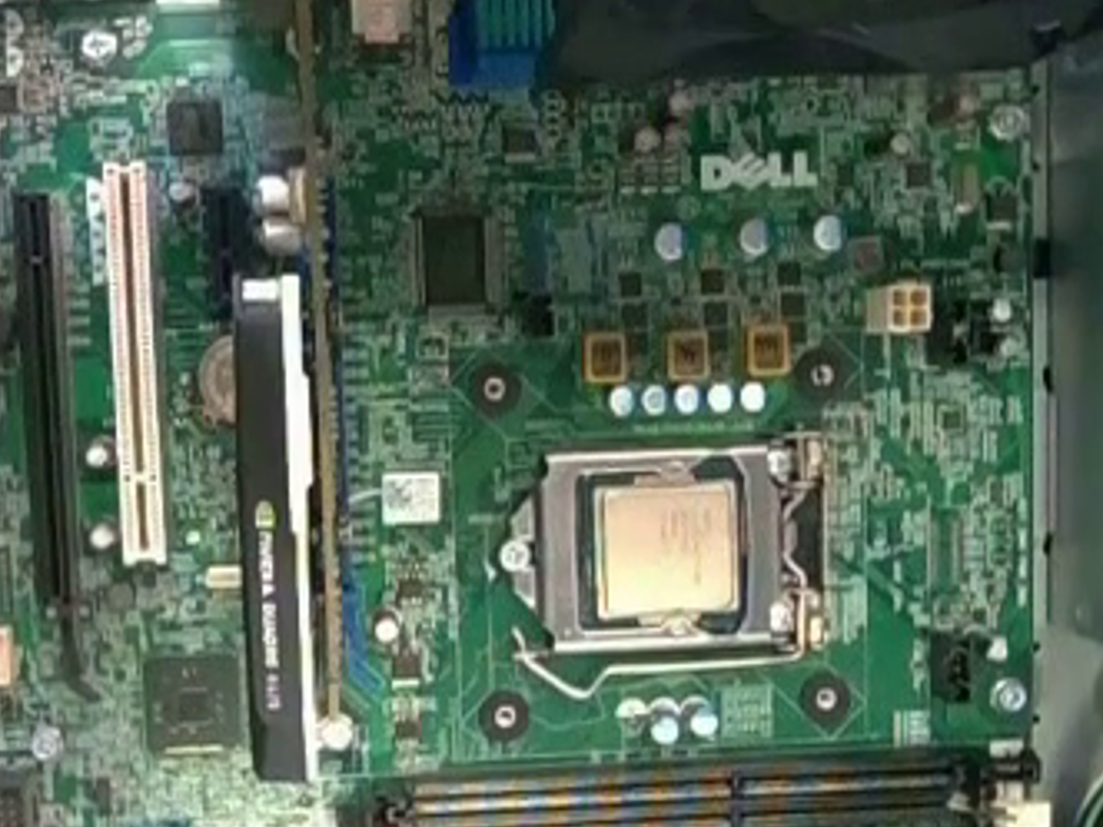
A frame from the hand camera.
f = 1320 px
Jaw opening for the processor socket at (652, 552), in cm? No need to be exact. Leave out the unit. 5
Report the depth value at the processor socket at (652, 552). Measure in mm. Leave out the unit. 296
